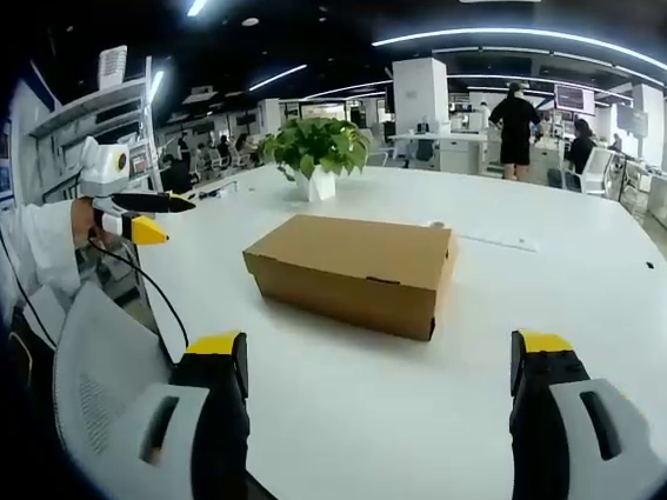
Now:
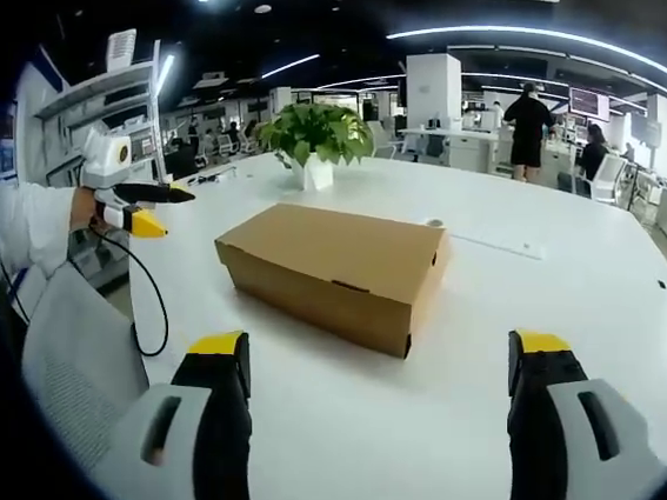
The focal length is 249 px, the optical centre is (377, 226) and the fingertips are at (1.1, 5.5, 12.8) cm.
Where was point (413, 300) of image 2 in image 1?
[436, 287]
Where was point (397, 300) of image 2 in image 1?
[425, 287]
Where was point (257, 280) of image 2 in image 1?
[286, 285]
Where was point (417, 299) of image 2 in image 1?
[438, 287]
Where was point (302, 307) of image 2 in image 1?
[329, 305]
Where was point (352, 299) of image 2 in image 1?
[382, 292]
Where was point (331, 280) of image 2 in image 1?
[365, 277]
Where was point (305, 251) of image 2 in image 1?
[334, 255]
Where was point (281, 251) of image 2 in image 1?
[312, 257]
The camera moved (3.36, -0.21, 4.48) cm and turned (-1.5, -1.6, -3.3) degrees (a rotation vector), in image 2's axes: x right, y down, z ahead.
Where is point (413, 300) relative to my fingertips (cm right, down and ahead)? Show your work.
Match in image 1: (436, 287)
Lens distortion: small
Without the rotation = (436, 287) rotated by (1.5, 1.6, 3.3) degrees = (440, 284)
Disparity in x = 440 - 413 = 27 px
Pixels from centre = 440 - 377 = 63 px
Depth = (focal length · move right - pixels from centre · move ahead) / disparity = (249 · 3.36 - 63 · 4.48) / 27 = (836.64 - 282.24) / 27 = 554.4 / 27 = 20.5 cm
Right of the camera ≈ 3.1 cm
Down from the camera ≈ 6.4 cm
Offset = (right, down, depth) - fingertips = (3.1, 6.4, 20.5) - (1.1, 5.5, 12.8) = (2.0, 0.9, 7.7) cm
If I closed now, would that point be between the fingertips? no
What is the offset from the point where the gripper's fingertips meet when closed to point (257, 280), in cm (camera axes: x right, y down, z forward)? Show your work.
Match in image 1: (286, 285)
Lens distortion: too large to triangulate
Estimated depth ≈ 30.4 cm
Right of the camera ≈ -16.3 cm
Down from the camera ≈ 7.3 cm
Offset = (right, down, depth) - fingertips = (-16.3, 7.3, 30.4) - (1.1, 5.5, 12.8) = (-17.4, 1.8, 17.6) cm
If I closed now, would that point be between the fingertips? no
